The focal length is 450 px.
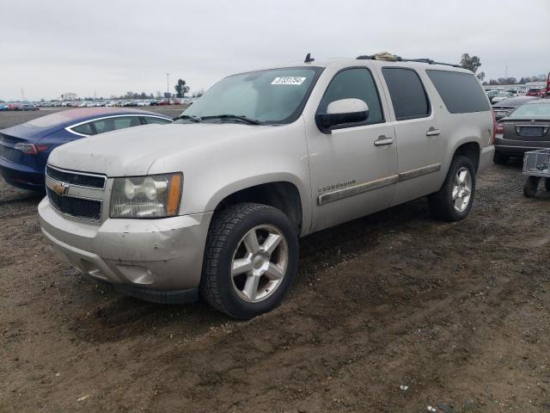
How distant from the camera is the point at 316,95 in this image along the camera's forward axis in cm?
370

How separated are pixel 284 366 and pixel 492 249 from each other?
296 cm

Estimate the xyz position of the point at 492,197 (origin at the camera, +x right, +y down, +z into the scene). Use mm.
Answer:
(3407, -141, 7043)

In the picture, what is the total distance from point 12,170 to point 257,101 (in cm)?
446

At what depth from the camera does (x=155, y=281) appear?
2.84 m

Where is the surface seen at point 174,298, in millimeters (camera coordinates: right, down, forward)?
(-653, 597, 2938)

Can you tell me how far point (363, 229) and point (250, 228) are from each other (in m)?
2.56

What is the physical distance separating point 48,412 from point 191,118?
2620 millimetres

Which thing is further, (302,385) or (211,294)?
(211,294)

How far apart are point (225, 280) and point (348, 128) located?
176 cm

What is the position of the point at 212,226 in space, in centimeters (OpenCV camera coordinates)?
(-42, 14, 303)

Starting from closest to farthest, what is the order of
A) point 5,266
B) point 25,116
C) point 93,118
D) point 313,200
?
point 313,200 < point 5,266 < point 93,118 < point 25,116

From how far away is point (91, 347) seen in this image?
301 cm

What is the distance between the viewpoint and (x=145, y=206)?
2.77 metres

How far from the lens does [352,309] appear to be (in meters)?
3.41

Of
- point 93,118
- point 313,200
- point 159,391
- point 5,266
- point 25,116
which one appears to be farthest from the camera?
point 25,116

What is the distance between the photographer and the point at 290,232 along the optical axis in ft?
11.0

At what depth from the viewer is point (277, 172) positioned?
3264mm

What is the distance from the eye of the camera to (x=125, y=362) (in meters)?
2.81

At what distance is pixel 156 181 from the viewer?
2744 millimetres

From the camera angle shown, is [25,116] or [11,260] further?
[25,116]

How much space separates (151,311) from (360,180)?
6.78 feet

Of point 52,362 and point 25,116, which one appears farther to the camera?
point 25,116
